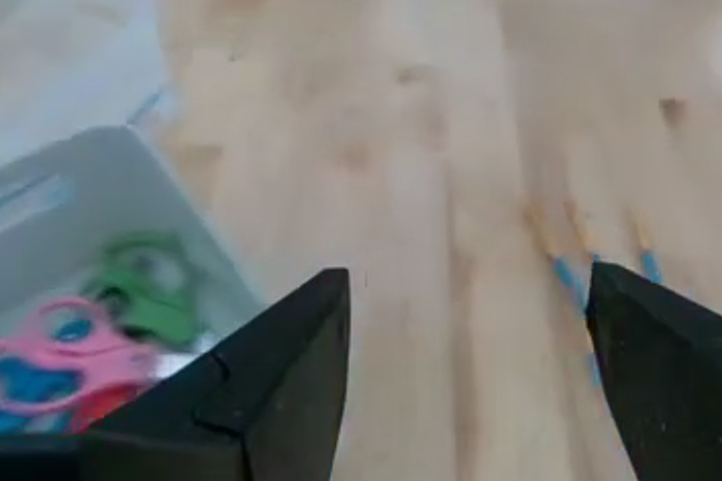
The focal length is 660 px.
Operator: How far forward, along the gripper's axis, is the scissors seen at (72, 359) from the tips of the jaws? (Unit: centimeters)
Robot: approximately 15.1 centimeters
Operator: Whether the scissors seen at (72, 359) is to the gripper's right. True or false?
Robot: false
